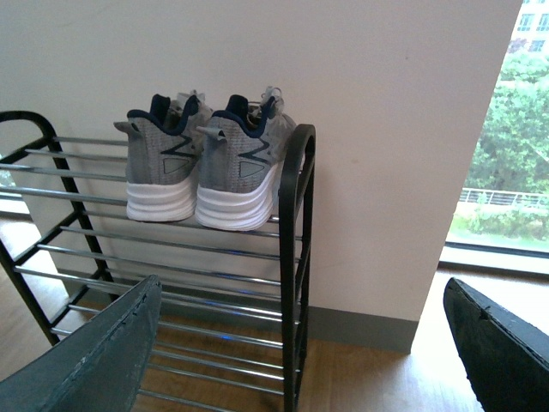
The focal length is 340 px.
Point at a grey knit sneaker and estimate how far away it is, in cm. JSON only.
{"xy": [165, 137], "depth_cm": 35.9}
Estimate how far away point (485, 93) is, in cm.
46.7
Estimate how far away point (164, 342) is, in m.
0.817
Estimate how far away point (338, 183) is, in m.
0.588
